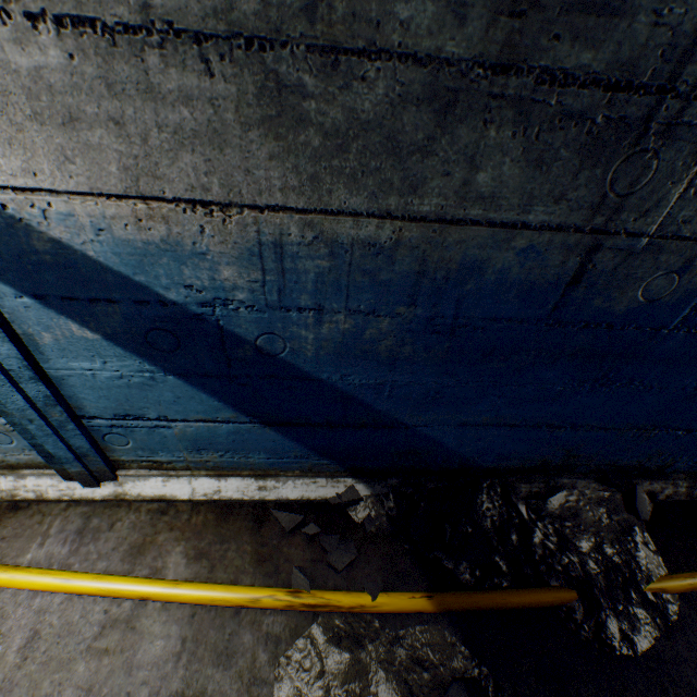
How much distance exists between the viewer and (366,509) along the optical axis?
1.92 metres

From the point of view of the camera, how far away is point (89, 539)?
1.72 m

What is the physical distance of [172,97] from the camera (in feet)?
2.48

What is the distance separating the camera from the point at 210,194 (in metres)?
0.90

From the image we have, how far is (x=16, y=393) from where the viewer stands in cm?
130

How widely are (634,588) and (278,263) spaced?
89.2 inches

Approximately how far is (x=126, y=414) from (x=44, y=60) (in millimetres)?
1228

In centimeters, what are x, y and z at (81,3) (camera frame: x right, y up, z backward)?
(-50, 65, -66)

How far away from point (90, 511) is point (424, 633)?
1.76 meters

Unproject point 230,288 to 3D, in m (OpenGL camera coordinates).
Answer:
(-0.37, 0.19, -1.09)

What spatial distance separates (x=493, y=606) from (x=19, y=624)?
2.08 meters

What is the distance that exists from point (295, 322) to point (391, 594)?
136cm

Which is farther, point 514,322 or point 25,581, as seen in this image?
point 25,581

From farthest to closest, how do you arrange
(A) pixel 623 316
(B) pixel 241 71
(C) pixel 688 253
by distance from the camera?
(A) pixel 623 316 → (C) pixel 688 253 → (B) pixel 241 71

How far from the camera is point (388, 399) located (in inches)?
59.1

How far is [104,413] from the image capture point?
4.90 ft

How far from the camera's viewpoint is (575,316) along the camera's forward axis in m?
1.22

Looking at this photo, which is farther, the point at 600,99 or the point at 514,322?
the point at 514,322

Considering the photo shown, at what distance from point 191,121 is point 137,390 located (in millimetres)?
1041

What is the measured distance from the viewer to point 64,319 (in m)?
1.15

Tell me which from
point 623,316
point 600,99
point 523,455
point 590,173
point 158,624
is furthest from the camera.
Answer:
point 523,455

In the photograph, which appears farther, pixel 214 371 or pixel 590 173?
pixel 214 371

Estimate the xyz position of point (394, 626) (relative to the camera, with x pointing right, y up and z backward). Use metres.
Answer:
(0.21, -1.26, -1.58)
